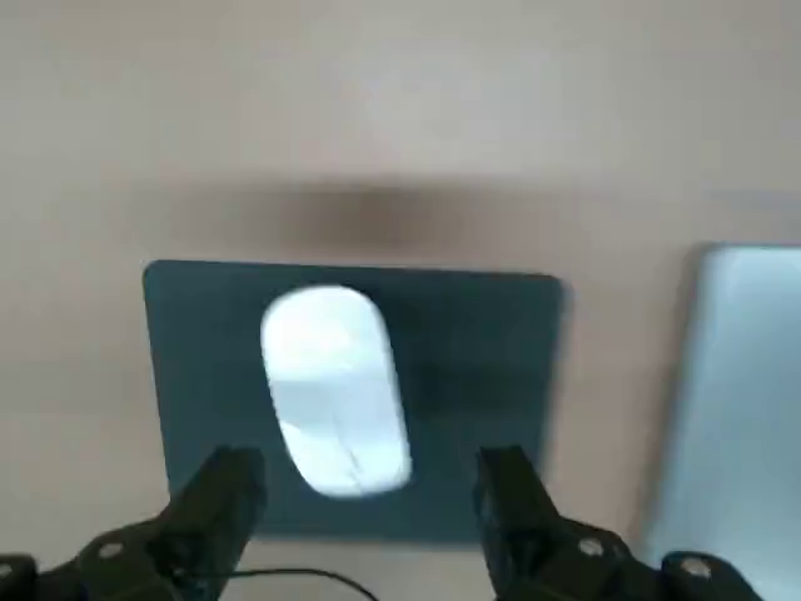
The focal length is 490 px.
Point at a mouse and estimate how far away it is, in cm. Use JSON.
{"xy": [336, 386], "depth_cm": 22.3}
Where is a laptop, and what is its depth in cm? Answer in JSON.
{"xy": [734, 415], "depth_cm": 24.1}
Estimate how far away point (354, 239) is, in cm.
22.9
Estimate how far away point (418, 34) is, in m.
0.203
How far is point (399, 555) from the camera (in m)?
0.280
